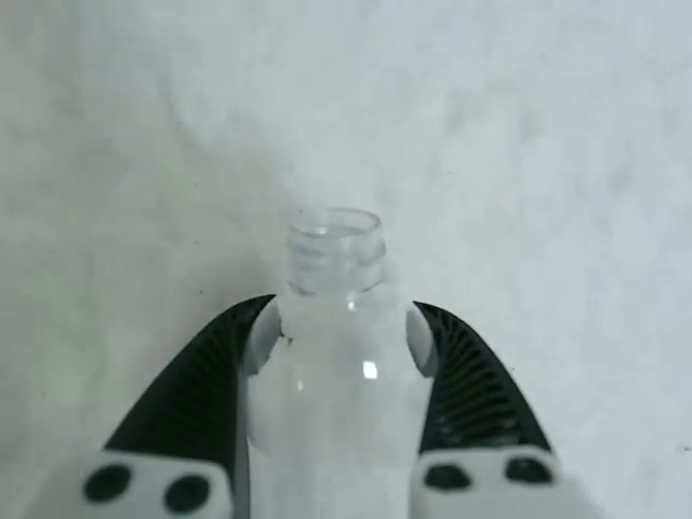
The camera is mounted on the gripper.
What's the z-distance of the spot at x=662, y=78 from the camera?
A: 103 millimeters
B: 215 millimeters
C: 149 millimeters
Answer: C
ok so the spot at x=200, y=439 and the spot at x=136, y=302, which one is further away from the camera in this shot
A: the spot at x=136, y=302
B: the spot at x=200, y=439
Answer: A
Now find how far the spot at x=200, y=439 is from the spot at x=30, y=145.
A: 54 millimeters
B: 111 millimeters
Answer: B
how far apart the spot at x=350, y=32 and the spot at x=136, y=302
A: 103 millimeters
B: 67 millimeters
Answer: A
What's the distance from my viewpoint to the spot at x=160, y=321?
A: 92 millimeters
B: 150 millimeters
Answer: B
